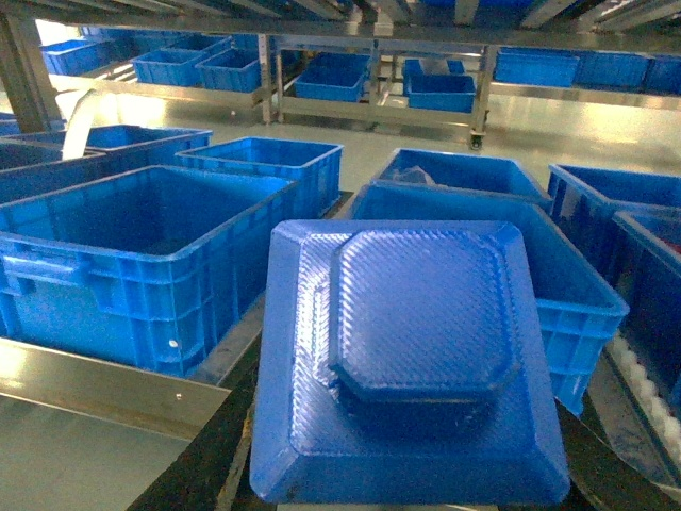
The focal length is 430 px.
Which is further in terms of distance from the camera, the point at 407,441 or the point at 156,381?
the point at 156,381

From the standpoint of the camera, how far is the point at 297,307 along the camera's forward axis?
65 mm

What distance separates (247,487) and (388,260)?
4.0 cm

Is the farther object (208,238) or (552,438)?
(208,238)

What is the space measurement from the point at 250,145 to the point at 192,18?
1.180ft

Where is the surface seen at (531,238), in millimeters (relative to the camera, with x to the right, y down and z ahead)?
(314, -48, 744)

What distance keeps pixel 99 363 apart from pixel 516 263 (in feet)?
1.859

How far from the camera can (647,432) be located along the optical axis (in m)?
0.467

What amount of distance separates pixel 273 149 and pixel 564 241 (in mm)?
952

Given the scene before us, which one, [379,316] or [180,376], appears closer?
[379,316]

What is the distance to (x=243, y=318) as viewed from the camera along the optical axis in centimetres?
61.9

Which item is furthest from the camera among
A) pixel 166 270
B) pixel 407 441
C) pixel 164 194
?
pixel 164 194

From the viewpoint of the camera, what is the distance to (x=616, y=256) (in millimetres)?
735

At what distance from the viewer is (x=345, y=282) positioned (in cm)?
6.3

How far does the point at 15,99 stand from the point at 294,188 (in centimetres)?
95.4

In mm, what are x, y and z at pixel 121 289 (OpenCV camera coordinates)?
(-251, 25, 471)

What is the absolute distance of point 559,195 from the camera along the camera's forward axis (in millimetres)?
1067

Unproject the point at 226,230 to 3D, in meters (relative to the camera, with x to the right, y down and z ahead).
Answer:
(-0.160, -0.046, 0.555)

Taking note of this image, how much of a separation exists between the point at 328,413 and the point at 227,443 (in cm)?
1.7

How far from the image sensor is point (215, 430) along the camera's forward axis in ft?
0.220

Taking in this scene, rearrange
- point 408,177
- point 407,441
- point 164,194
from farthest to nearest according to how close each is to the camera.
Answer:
point 408,177 > point 164,194 > point 407,441

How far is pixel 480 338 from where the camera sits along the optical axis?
61mm

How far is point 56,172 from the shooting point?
822 mm
